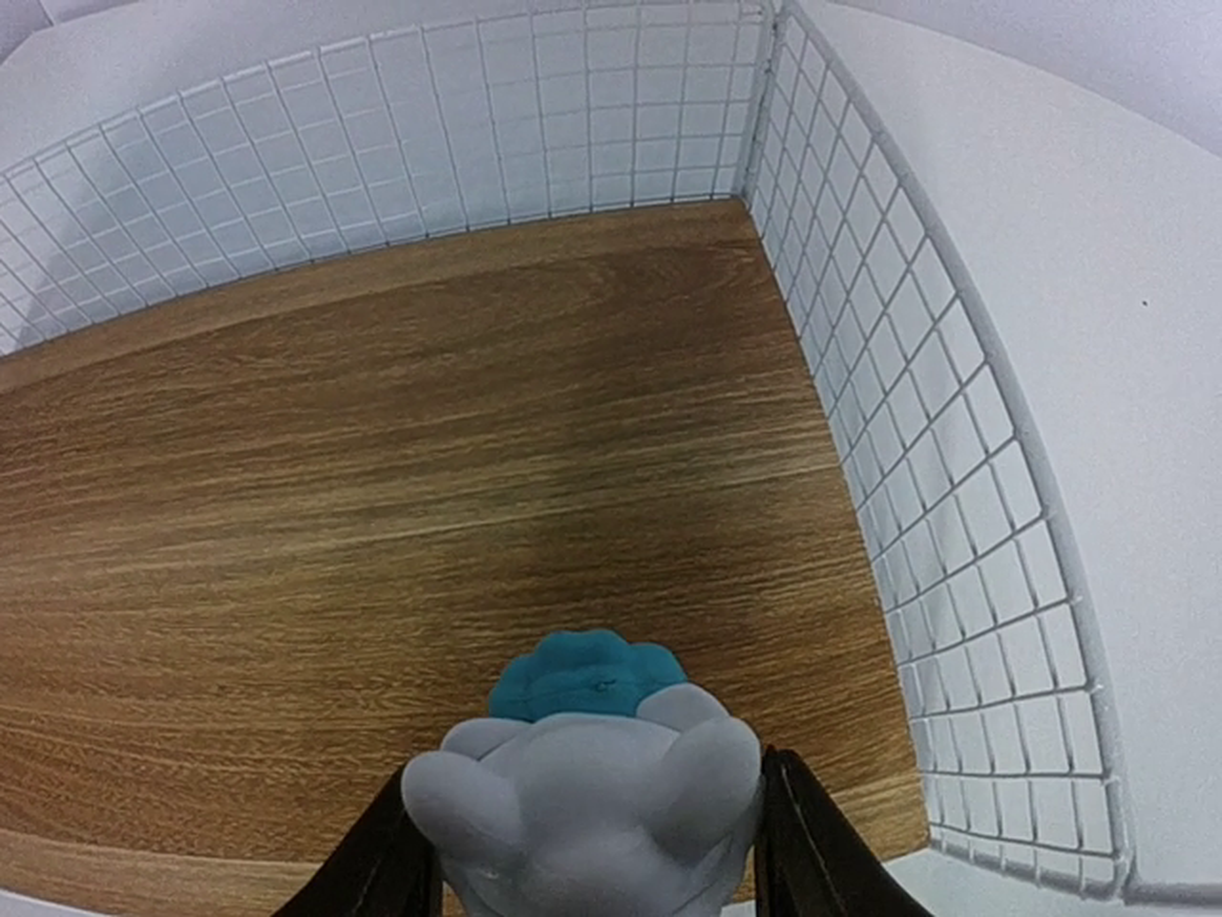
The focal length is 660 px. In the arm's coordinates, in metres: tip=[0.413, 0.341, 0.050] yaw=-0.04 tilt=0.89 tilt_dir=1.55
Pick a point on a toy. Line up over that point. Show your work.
Toy: pixel (617, 797)
Going straight down, the gripper lands at: (593, 794)
Error right in the image ≈ 0.004 m
Error up in the image ≈ 0.001 m
Image right, in the arm's axes = (cos(yaw), sin(yaw)) = (cos(-0.04), sin(-0.04)) = (0.999, -0.040)
Image up, in the arm's axes = (-sin(yaw), cos(yaw)) = (0.040, 0.999)
Move = error right · image right + error up · image up = 0.004 · (0.999, -0.040) + 0.001 · (0.040, 0.999) = (0.004, 0.001) m
New position = tip + move = (0.413, 0.341) + (0.004, 0.001) = (0.417, 0.342) m
Distance to move = √(0.004² + 0.001²) = 0.004 m
Lined up before the move (within 0.02 m)? 0.004 < 0.02, so yes
